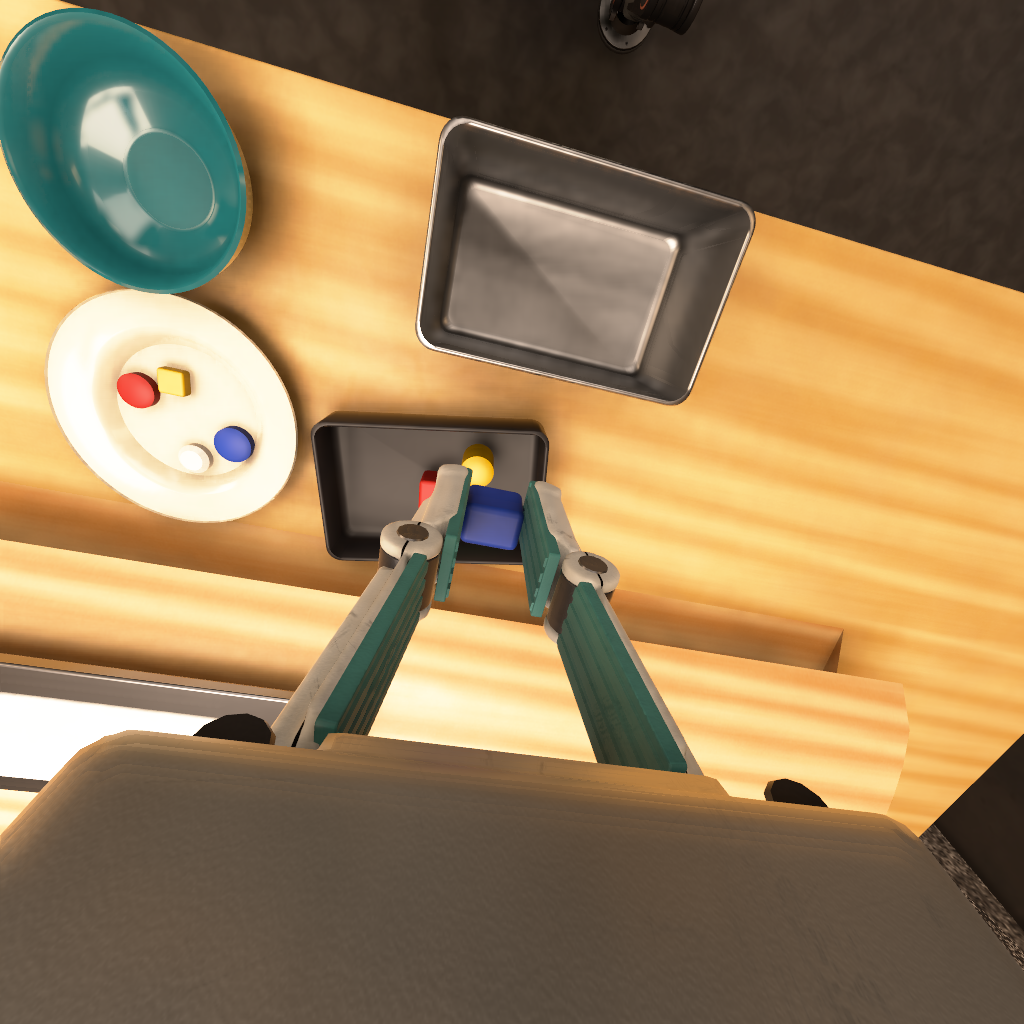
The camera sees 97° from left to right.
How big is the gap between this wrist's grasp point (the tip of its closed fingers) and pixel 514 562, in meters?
0.16

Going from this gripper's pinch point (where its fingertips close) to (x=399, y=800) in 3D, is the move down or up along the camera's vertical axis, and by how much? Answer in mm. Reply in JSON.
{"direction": "down", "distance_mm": 26}

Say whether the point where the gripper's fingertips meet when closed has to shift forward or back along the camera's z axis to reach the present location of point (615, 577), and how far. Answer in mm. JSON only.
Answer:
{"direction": "back", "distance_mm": 45}

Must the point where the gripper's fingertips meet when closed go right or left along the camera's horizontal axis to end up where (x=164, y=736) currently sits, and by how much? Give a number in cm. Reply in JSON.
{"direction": "left", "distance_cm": 2.9}

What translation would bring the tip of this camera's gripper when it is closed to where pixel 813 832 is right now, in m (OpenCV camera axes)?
(0.041, 0.034, -0.121)

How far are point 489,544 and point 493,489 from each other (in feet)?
0.08

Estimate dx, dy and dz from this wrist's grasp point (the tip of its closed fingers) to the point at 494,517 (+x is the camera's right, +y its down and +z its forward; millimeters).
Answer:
(-1, -1, 5)

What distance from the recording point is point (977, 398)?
32.2 centimetres

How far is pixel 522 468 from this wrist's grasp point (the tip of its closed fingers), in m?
0.16

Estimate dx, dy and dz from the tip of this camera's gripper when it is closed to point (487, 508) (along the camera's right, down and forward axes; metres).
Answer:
(-0.003, -0.004, 0.005)

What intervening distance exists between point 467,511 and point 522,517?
22 millimetres

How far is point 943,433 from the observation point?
1.090ft

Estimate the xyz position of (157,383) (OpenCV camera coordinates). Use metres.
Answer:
(-0.230, -0.083, 0.291)

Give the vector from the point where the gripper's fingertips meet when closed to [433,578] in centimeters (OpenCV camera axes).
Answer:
(-1.6, 1.6, -4.5)

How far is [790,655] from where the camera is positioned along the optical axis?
0.41 meters

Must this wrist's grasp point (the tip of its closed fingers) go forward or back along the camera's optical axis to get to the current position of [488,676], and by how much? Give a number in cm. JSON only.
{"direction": "forward", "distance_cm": 12.5}

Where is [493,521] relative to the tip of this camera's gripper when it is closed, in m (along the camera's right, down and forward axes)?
(-0.001, 0.001, 0.006)

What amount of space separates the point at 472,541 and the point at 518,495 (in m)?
0.03

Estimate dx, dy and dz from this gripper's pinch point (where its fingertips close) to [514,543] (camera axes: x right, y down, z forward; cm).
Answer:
(0.7, 1.0, 1.1)

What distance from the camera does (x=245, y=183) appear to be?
0.22 metres
